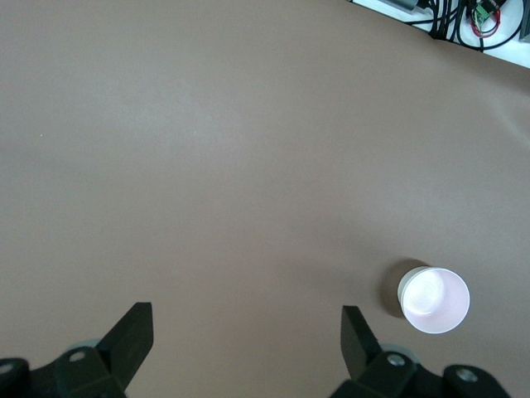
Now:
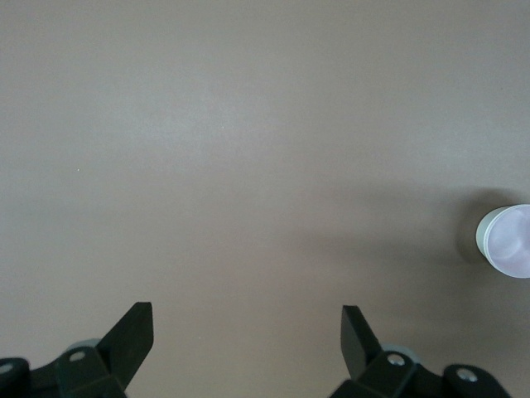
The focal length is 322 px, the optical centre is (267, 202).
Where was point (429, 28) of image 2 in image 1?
[397, 95]
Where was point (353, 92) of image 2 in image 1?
[320, 132]
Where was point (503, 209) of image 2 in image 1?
[424, 268]
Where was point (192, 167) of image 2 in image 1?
[156, 161]
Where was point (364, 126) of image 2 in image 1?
[323, 165]
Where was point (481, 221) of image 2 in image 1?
[405, 275]
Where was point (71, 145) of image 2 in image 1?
[40, 109]
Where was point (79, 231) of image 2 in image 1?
[26, 195]
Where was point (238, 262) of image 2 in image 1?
[178, 262]
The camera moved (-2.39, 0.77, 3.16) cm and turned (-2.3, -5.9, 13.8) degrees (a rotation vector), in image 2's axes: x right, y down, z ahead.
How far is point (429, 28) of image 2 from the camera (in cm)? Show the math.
In image 1: (397, 95)
Lens distortion: small
With the camera's turn undone = (397, 95) rotated by (2.3, 5.9, -13.8) degrees = (406, 41)
Shift in x = 406 - 429 = -23 px
Pixels from centre = 406 - 267 = 139 px
Depth = (focal length × move right - pixels from centre × move ahead) / shift = (322 × (-2.39) - 139 × 3.16) / (-23) = (-769.58 - 439.24) / (-23) = -1208.82 / (-23) = 52.6 cm
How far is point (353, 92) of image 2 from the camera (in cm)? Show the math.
In image 1: (320, 132)
Lens distortion: small
With the camera's turn undone = (320, 132) rotated by (2.3, 5.9, -13.8) degrees = (335, 102)
Shift in x = 335 - 353 = -18 px
Pixels from centre = 335 - 267 = 68 px
Depth = (focal length × move right - pixels from centre × move ahead) / shift = (322 × (-2.39) - 68 × 3.16) / (-18) = (-769.58 - 214.88) / (-18) = -984.46 / (-18) = 54.7 cm
